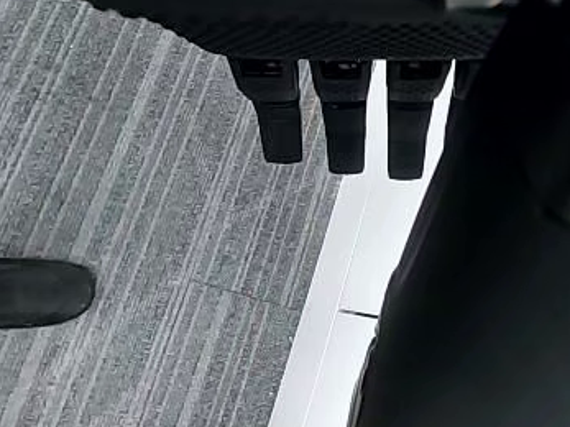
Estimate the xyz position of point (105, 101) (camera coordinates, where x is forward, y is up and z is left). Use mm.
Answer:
(603, 130, 199)

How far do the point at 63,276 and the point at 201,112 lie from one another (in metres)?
0.24

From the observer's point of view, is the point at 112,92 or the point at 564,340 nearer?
the point at 564,340

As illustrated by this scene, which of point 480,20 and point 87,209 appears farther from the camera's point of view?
point 87,209

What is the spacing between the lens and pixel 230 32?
0.07 m

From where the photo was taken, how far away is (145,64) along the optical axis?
2.031 feet

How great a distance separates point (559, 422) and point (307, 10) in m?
0.06

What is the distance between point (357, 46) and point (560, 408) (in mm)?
58

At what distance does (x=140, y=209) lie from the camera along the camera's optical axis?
610mm

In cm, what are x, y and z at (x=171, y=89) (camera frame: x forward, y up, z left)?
(62.8, 15.2, 13.4)

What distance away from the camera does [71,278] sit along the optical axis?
0.57 meters

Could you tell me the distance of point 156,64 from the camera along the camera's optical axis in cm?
62.4

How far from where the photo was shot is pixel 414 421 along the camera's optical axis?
6.2 centimetres

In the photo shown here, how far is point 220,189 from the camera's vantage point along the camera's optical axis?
25.31 inches

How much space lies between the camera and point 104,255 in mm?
596

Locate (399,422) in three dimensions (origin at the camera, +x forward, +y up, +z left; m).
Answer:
(0.063, -0.027, -0.015)

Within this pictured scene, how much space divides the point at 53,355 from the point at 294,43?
584 millimetres

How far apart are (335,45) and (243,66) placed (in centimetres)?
4.2

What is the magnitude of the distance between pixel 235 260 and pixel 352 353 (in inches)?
7.82

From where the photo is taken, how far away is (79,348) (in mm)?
584

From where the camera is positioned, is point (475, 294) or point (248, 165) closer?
point (475, 294)
